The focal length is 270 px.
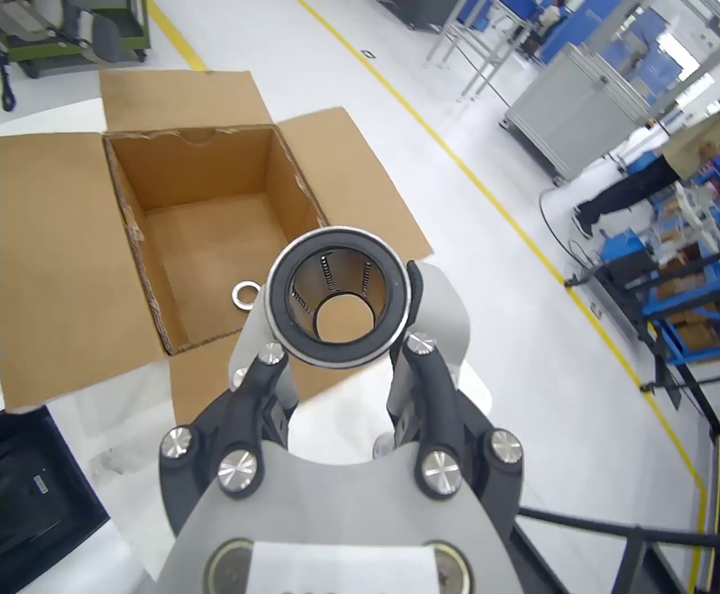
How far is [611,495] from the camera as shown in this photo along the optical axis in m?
1.278

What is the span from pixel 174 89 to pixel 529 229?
2412mm

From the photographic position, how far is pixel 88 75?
1.164 meters

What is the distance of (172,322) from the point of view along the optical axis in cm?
33.9

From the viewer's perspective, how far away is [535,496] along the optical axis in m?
1.139

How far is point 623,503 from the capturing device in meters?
1.282

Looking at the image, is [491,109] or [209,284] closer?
[209,284]

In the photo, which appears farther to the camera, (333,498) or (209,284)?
(209,284)

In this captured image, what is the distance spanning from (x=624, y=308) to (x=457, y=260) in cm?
148.6

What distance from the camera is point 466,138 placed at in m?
2.342

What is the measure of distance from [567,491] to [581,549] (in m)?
0.270

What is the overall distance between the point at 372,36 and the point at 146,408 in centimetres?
349.2

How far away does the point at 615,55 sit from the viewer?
2060 mm

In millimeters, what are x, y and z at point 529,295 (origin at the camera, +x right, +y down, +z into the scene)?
(1193, 53, 1729)

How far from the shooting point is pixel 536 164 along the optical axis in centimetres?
270.9

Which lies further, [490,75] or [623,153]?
[623,153]

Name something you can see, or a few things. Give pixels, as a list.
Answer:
- bearing (280, 316)

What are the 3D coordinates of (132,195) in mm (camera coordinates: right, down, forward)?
(-312, -133, 378)
